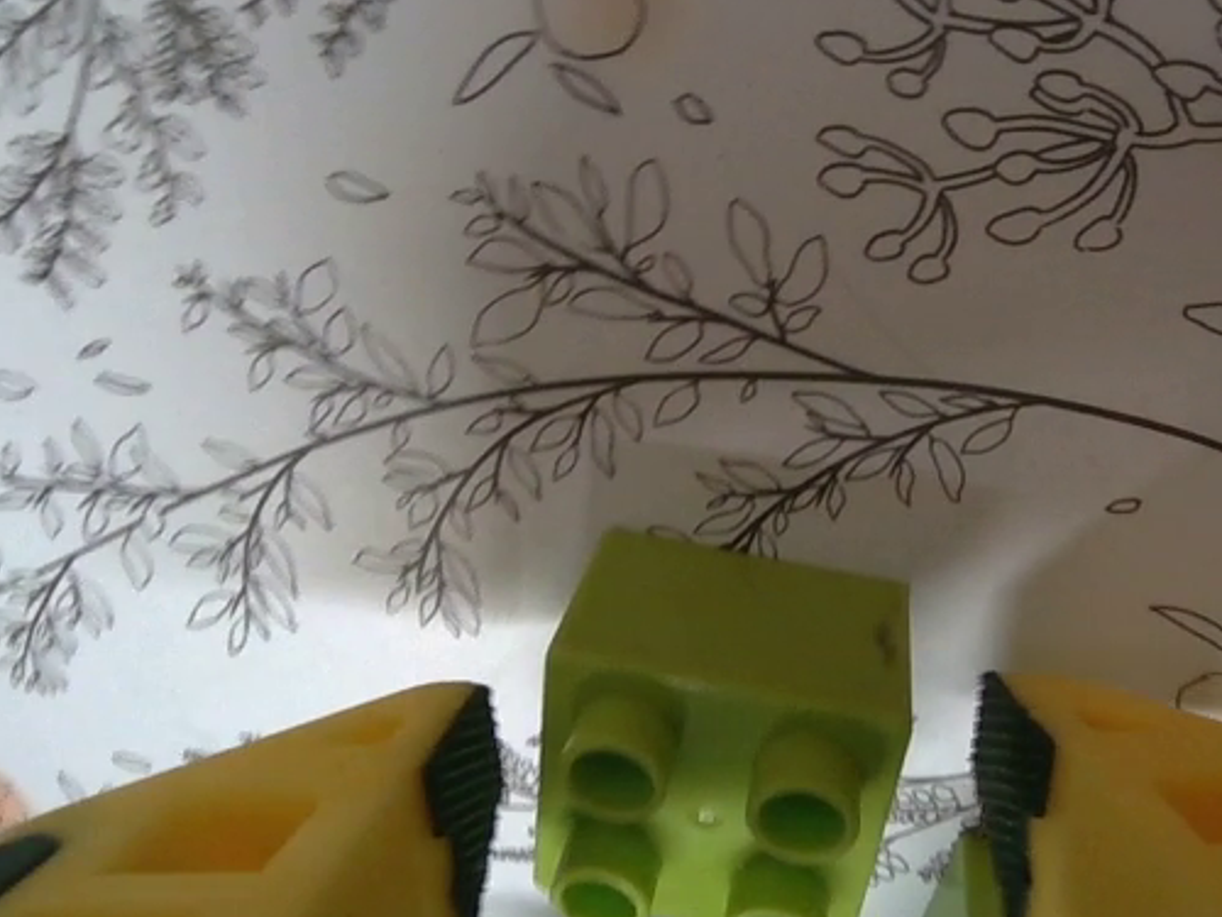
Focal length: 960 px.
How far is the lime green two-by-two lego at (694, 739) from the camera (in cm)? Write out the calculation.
Real size ≈ 3.2 cm
Endpoints: (542, 732), (908, 750)
Size in pixels = √((908 − 542)² + (750 − 732)²) = 366 px
Distance = focal length × real size ÷ size in pixels = 960 × 3.2 ÷ 366 = 8.4 cm
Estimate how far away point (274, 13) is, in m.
0.081
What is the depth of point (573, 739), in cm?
8.0
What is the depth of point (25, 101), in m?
0.088
